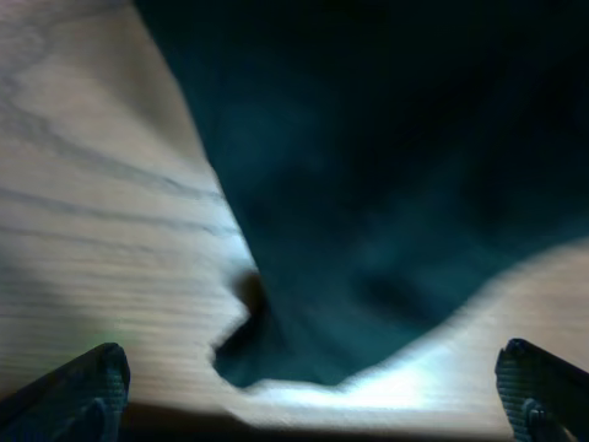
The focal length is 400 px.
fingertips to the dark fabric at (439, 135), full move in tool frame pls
3.8 centimetres to the right, 4.3 centimetres up, 4.7 centimetres forward.
